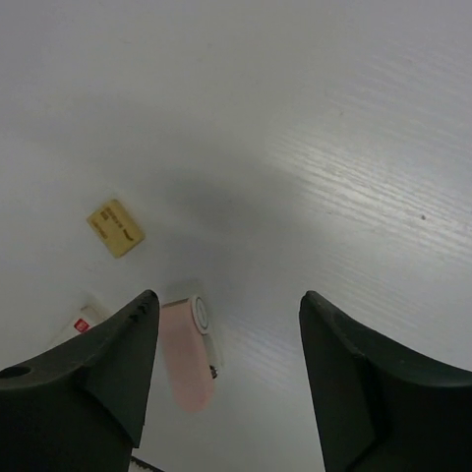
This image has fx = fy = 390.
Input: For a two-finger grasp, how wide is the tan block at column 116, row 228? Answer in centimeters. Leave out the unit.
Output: 3.3
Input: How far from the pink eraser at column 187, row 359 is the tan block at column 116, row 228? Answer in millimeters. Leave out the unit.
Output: 92
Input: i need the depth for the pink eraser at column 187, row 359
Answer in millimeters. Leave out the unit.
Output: 222
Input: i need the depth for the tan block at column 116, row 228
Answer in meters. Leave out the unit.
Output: 0.243
